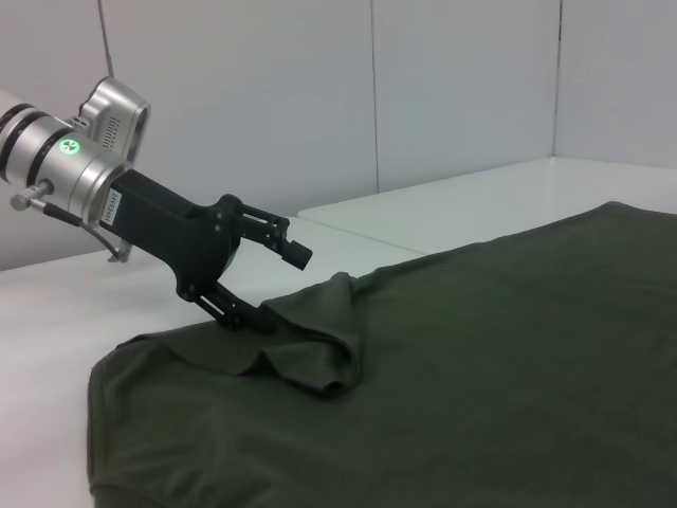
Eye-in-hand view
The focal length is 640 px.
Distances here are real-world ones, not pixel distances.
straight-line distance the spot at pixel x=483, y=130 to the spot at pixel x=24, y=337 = 33.8 in
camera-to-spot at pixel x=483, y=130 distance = 45.6 in
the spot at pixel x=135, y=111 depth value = 22.8 in
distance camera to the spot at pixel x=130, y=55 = 31.8 in
